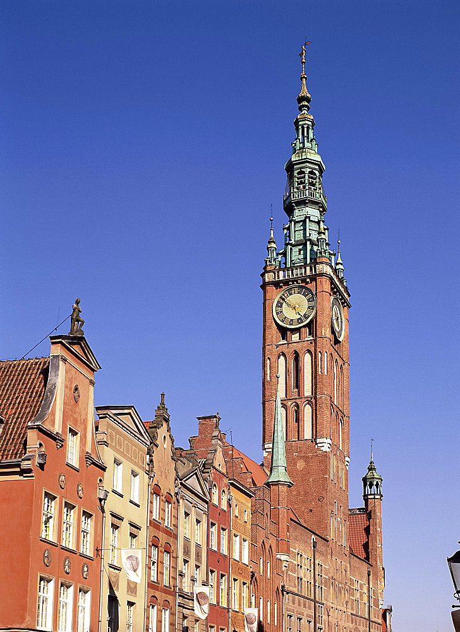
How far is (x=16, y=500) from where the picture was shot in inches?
1251

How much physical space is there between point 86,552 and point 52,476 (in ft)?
15.3

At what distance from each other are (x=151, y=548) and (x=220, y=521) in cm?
1100

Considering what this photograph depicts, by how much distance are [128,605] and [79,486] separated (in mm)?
7834

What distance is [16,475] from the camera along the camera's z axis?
105 feet

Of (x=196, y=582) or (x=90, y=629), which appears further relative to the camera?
(x=196, y=582)

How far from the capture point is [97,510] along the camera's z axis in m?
37.8

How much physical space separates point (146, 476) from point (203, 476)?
31.4 feet

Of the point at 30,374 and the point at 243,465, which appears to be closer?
the point at 30,374

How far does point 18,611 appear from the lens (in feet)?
99.0

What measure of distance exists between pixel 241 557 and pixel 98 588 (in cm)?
2203

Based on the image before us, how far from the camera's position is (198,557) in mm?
50375

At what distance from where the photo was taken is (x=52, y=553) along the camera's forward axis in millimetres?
32875

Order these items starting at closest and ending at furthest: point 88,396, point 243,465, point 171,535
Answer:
1. point 88,396
2. point 171,535
3. point 243,465

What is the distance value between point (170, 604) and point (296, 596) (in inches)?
1169

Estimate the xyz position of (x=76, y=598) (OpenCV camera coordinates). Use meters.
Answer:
(-5.60, 10.27, 34.84)

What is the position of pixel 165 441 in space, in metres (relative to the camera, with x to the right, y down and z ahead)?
(-3.18, 6.15, 46.97)

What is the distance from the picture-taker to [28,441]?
1281 inches

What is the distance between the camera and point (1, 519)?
31.6 m

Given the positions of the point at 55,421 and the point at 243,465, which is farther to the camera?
the point at 243,465

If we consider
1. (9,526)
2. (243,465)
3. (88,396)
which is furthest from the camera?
(243,465)

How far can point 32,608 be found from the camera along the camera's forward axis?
101 feet

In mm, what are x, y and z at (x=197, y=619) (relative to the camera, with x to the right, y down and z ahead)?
(-1690, 15768, 49719)
